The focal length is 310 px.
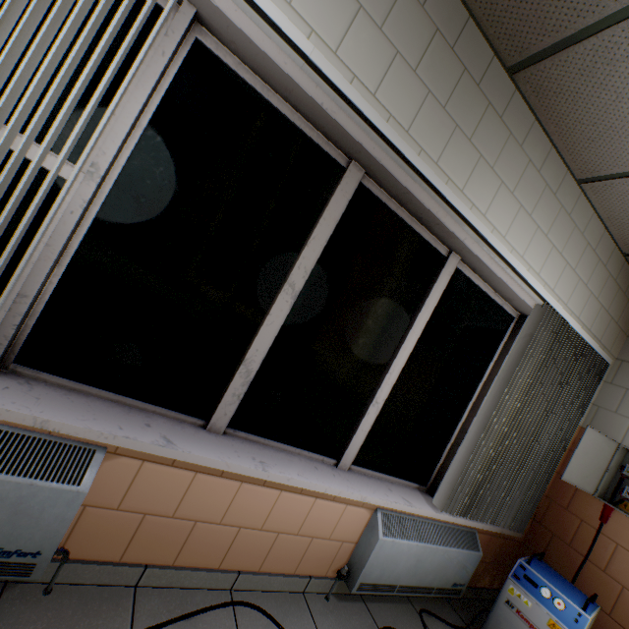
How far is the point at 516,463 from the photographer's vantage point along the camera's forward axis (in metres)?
2.46

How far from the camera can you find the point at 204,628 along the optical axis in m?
1.48

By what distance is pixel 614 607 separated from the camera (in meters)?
2.43

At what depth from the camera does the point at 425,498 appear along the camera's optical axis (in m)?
2.37

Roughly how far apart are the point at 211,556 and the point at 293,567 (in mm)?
547

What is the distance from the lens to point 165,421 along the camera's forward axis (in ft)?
5.04

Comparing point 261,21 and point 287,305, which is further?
point 287,305

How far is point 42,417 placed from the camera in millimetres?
1137

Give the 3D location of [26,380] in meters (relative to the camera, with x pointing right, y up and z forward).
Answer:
(-1.18, -0.27, 1.28)

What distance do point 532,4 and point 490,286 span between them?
5.08 ft

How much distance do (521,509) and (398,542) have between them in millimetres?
1314

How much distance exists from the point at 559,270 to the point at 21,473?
10.9 ft

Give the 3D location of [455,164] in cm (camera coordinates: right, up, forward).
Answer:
(81, 86, 180)

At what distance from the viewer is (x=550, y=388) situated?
2.45 metres

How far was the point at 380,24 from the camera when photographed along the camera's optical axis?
1460 millimetres

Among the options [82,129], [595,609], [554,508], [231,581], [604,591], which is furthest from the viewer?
[554,508]

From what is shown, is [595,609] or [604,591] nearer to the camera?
[595,609]

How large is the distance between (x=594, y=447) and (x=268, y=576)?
279 centimetres

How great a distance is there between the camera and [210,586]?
167cm

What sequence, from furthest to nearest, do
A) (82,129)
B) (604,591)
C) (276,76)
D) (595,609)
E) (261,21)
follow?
1. (604,591)
2. (595,609)
3. (276,76)
4. (261,21)
5. (82,129)

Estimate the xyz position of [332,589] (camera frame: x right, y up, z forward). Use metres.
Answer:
(0.12, -1.74, 2.00)

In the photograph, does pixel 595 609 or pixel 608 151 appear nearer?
pixel 608 151

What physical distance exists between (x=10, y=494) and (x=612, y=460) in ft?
13.1
